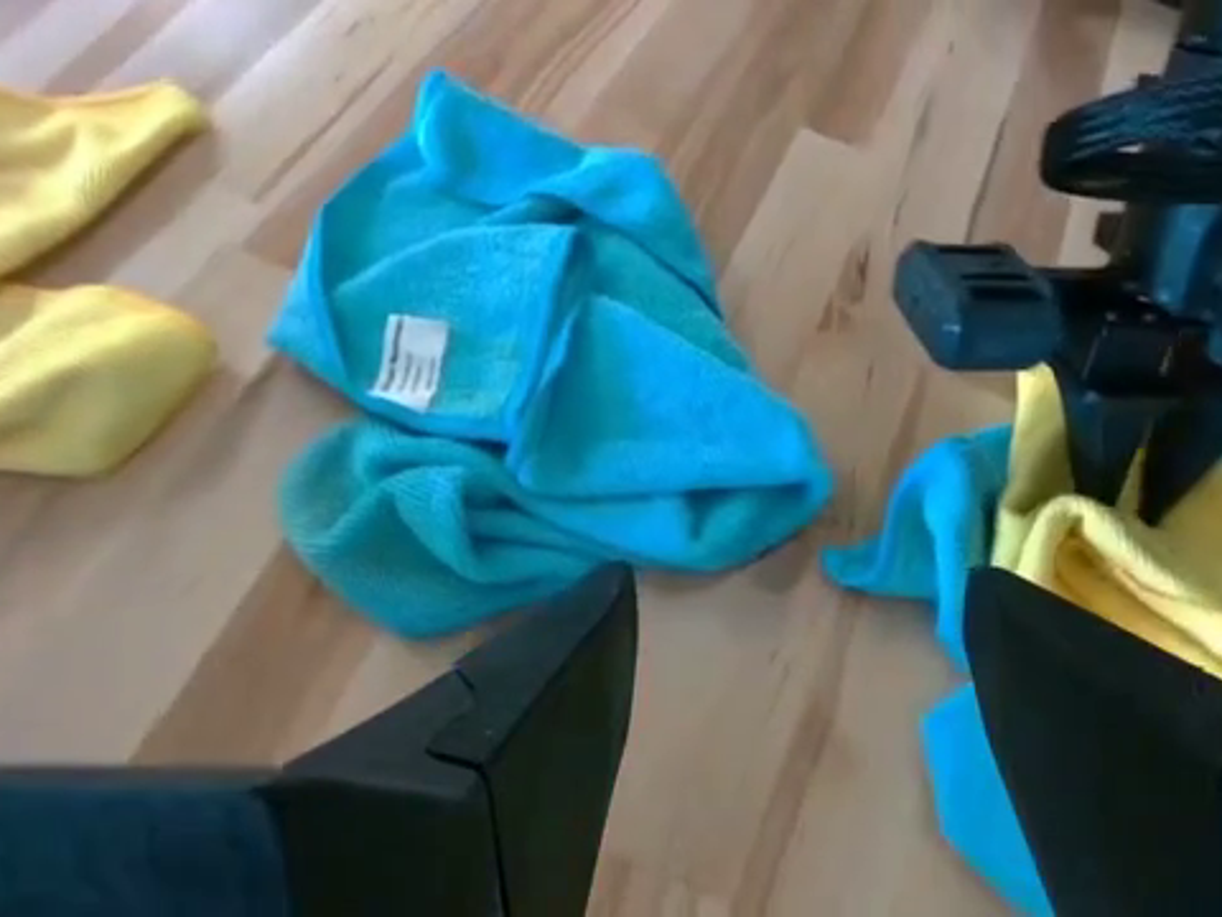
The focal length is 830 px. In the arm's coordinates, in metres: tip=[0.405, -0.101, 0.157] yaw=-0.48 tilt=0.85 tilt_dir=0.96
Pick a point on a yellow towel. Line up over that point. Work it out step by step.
Yellow towel: at (54, 370)
Going straight down, the gripper lands at: (693, 780)
Error right in the picture: about -0.204 m
Error up in the picture: about 0.110 m
Picture right, in the arm's axes = (cos(yaw), sin(yaw)) = (cos(-0.48), sin(-0.48)) = (0.887, -0.462)
Picture up, in the arm's axes = (-sin(yaw), cos(yaw)) = (0.462, 0.887)
Move = error right * picture right + error up * picture up = -0.204 * (0.887, -0.462) + 0.110 * (0.462, 0.887) = (-0.130, 0.192) m
Goal = tip + move = (0.405, -0.101) + (-0.130, 0.192) = (0.275, 0.091) m
Distance to move = sqrt((-0.130)^2 + 0.192^2) = 0.232 m
Lined up to begin with (within 0.02 m)? 0.232 >= 0.02, so no
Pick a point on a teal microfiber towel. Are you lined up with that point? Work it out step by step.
Teal microfiber towel: at (910, 564)
Going straight down, the gripper lands at: (693, 780)
Error right in the picture: about 0.070 m
Error up in the picture: about 0.068 m
Picture right, in the arm's axes = (cos(yaw), sin(yaw)) = (cos(-0.48), sin(-0.48)) = (0.887, -0.462)
Picture up, in the arm's axes = (-sin(yaw), cos(yaw)) = (0.462, 0.887)
Move = error right * picture right + error up * picture up = 0.070 * (0.887, -0.462) + 0.068 * (0.462, 0.887) = (0.094, 0.028) m
Goal = tip + move = (0.405, -0.101) + (0.094, 0.028) = (0.499, -0.073) m
Distance to move = sqrt(0.094^2 + 0.028^2) = 0.098 m
Lined up (within 0.02 m)? 0.098 >= 0.02, so no
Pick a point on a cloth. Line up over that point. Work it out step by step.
Cloth: at (574, 441)
Going straight down, the gripper lands at: (693, 780)
Error right in the picture: about -0.045 m
Error up in the picture: about 0.101 m
Picture right, in the arm's axes = (cos(yaw), sin(yaw)) = (cos(-0.48), sin(-0.48)) = (0.887, -0.462)
Picture up, in the arm's axes = (-sin(yaw), cos(yaw)) = (0.462, 0.887)
Move = error right * picture right + error up * picture up = -0.045 * (0.887, -0.462) + 0.101 * (0.462, 0.887) = (0.007, 0.110) m
Goal = tip + move = (0.405, -0.101) + (0.007, 0.110) = (0.412, 0.009) m
Distance to move = sqrt(0.007^2 + 0.110^2) = 0.110 m
Lined up to begin with (within 0.02 m)? 0.110 >= 0.02, so no
